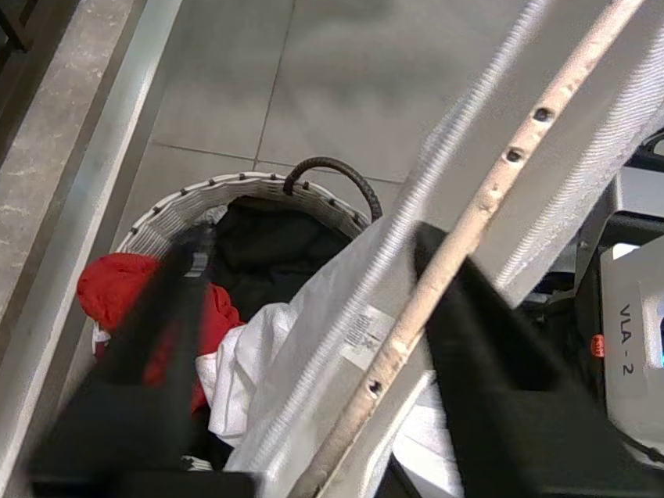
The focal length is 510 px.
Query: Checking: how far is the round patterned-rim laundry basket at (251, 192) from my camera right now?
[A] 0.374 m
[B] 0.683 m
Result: [B] 0.683 m
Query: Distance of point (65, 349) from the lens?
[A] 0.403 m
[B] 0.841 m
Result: [B] 0.841 m
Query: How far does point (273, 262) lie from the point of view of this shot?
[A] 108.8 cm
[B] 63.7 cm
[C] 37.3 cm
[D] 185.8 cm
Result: [B] 63.7 cm
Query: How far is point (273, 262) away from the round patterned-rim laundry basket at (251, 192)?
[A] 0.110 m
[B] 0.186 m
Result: [A] 0.110 m
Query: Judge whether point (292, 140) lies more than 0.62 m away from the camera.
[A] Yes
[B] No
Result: [A] Yes
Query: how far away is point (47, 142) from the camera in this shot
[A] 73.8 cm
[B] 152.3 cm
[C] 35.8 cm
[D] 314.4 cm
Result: [A] 73.8 cm
